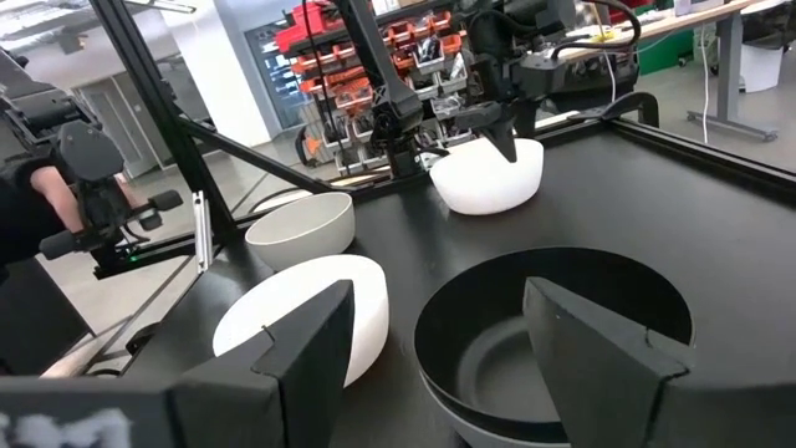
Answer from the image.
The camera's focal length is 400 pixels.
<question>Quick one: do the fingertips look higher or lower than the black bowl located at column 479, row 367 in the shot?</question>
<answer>higher</answer>
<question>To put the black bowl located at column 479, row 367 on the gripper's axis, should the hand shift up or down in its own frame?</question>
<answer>down</answer>
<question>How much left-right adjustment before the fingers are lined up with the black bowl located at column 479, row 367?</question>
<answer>5.2 cm right</answer>
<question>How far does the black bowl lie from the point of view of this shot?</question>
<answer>31.6 cm</answer>
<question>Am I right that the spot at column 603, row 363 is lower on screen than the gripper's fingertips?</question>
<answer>yes</answer>
